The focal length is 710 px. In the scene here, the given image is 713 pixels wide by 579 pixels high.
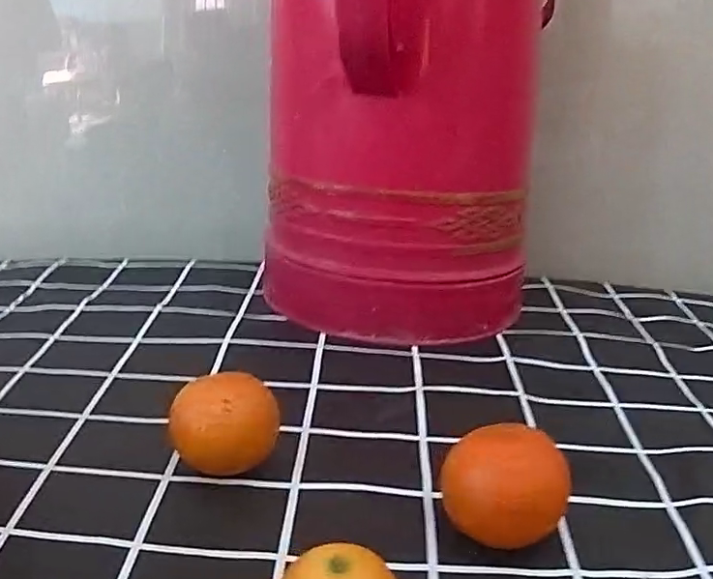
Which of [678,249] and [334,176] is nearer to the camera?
[334,176]

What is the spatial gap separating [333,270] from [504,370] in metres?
0.097

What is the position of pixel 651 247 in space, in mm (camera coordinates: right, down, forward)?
(212, -37, 489)

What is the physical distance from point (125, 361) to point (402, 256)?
142 mm

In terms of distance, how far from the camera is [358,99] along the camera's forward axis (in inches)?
12.95

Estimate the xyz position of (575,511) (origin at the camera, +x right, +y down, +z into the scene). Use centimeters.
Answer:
(7.8, 7.5, 23.4)

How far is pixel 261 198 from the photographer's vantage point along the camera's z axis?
1.584ft

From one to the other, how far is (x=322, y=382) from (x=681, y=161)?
12.69 inches

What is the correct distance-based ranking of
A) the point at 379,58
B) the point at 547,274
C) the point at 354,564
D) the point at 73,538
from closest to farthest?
the point at 354,564, the point at 73,538, the point at 379,58, the point at 547,274

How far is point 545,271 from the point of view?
19.48 inches

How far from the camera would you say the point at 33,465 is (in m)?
0.242

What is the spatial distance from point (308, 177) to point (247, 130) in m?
0.135

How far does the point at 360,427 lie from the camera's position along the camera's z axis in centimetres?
28.0

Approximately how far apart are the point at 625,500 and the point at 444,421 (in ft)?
0.265

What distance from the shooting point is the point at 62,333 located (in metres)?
0.356

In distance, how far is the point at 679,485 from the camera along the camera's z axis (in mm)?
252

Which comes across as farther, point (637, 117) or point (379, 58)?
point (637, 117)

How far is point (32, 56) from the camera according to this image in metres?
0.457

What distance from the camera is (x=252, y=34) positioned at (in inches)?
17.93

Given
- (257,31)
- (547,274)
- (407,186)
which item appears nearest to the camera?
(407,186)

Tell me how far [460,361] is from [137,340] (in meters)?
0.161

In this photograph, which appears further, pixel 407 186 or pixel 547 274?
pixel 547 274

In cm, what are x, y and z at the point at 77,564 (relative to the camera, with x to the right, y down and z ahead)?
(-8.5, 8.1, 19.4)
